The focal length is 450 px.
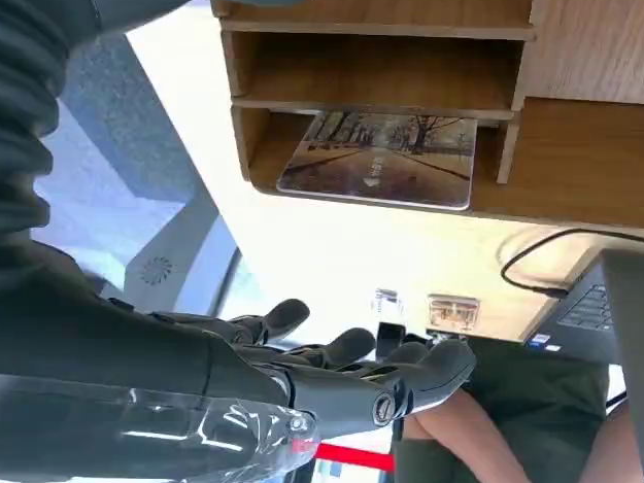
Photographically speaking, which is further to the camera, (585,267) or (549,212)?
(585,267)

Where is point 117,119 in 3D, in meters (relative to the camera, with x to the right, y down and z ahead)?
(-0.695, -0.417, 1.567)

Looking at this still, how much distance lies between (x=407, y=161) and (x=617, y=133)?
96 mm

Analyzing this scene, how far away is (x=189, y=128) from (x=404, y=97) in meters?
0.260

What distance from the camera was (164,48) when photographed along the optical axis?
0.304m

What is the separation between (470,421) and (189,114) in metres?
0.647

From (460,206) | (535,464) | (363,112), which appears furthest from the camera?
(535,464)

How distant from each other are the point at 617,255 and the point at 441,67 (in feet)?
1.029

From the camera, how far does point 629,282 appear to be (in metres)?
0.352

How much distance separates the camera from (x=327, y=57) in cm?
17.1

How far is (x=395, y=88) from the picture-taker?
0.510 ft

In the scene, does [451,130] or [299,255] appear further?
[299,255]

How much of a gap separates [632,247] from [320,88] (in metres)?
0.346

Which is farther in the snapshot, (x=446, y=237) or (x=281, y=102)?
(x=446, y=237)

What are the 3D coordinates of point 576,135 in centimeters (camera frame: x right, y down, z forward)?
(9.9, -4.1, 16.6)

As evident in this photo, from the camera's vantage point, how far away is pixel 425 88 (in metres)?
0.153

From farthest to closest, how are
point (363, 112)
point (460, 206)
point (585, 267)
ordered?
1. point (585, 267)
2. point (363, 112)
3. point (460, 206)

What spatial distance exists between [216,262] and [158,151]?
1.690 ft

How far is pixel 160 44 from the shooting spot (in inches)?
11.88

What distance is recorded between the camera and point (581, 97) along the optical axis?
0.573 ft

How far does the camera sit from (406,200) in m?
0.118

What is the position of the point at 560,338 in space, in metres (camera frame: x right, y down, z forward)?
(0.299, 0.121, 0.537)

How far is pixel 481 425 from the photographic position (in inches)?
28.27
